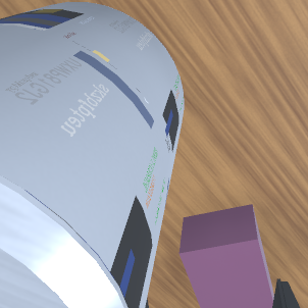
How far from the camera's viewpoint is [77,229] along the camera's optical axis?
48mm

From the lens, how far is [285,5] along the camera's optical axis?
0.12 metres

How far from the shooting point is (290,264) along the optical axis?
7.22 inches

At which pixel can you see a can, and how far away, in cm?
(25, 200), 4.5 cm

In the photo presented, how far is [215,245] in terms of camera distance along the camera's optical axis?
152 mm

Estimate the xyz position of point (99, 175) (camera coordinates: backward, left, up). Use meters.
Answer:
(-0.058, 0.008, -0.003)

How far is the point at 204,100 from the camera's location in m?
0.15

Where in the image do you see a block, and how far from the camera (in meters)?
(229,270), 0.158 meters

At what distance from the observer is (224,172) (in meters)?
0.16

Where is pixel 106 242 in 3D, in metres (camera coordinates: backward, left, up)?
(-0.052, 0.006, -0.012)

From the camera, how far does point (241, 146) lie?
15.4 centimetres

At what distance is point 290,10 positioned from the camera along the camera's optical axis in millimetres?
123
